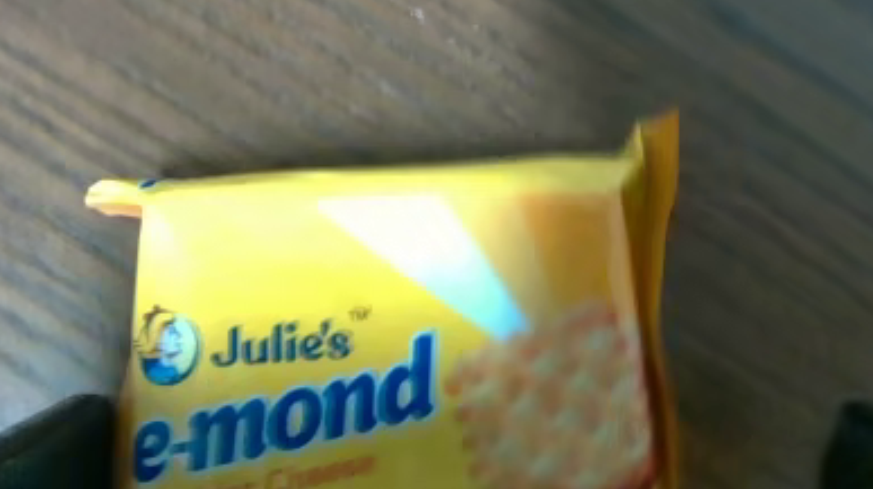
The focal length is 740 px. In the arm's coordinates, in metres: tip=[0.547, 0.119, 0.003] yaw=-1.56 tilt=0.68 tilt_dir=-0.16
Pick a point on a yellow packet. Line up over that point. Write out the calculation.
Yellow packet: pixel (400, 424)
Where the gripper would land: (460, 438)
Offset right in the image ≈ -0.009 m
Offset up in the image ≈ 0.002 m
Image right, in the arm's axes = (cos(yaw), sin(yaw)) = (cos(-1.56), sin(-1.56)) = (0.011, -1.000)
Image up, in the arm's axes = (-sin(yaw), cos(yaw)) = (1.000, 0.011)
Move = offset right * image right + offset up * image up = -0.009 * (0.011, -1.000) + 0.002 * (1.000, 0.011) = (0.002, 0.009) m
New position = tip + move = (0.547, 0.119) + (0.002, 0.009) = (0.549, 0.128) m
Length of the move = sqrt(0.002^2 + 0.009^2) = 0.009 m
Lined up before the move (within 0.02 m)? 0.009 < 0.02, so yes
